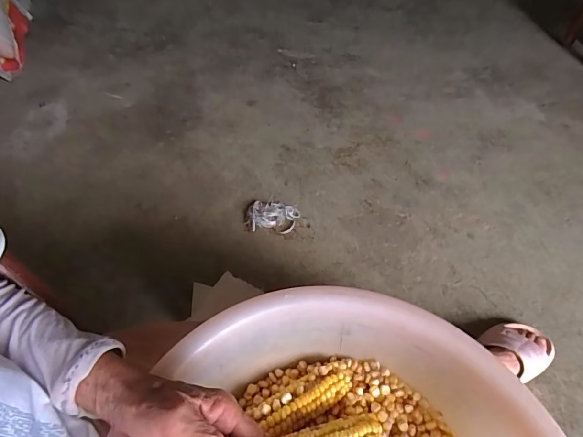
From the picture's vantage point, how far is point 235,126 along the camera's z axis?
3.923 ft

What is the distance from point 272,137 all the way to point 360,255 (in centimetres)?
46.9

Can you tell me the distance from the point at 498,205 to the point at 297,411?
85.6 cm

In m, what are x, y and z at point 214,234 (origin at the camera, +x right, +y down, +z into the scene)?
(-0.191, 0.039, 0.934)

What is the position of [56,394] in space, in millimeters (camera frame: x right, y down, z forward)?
(-177, 132, 280)

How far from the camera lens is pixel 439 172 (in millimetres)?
1101

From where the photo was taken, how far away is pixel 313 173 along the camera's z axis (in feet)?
3.602

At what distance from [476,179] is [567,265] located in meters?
0.304

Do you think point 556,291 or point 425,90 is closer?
point 556,291

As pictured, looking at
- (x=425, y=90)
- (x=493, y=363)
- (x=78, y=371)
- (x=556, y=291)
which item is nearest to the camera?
(x=78, y=371)

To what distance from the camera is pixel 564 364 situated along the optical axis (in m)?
0.764

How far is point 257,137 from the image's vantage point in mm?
1155

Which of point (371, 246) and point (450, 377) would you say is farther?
point (371, 246)

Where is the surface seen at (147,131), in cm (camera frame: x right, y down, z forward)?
(-45.5, -27.6, 118.7)

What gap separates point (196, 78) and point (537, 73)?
123.0cm

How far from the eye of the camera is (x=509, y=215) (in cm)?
99.0

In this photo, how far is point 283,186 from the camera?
1.052m

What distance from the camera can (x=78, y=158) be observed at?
3.662 feet

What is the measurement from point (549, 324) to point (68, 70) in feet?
5.687

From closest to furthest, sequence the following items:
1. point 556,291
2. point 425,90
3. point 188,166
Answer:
point 556,291
point 188,166
point 425,90

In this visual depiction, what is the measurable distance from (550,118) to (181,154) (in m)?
1.160

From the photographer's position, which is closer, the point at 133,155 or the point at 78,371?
the point at 78,371

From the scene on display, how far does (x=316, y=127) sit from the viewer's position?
3.909 feet
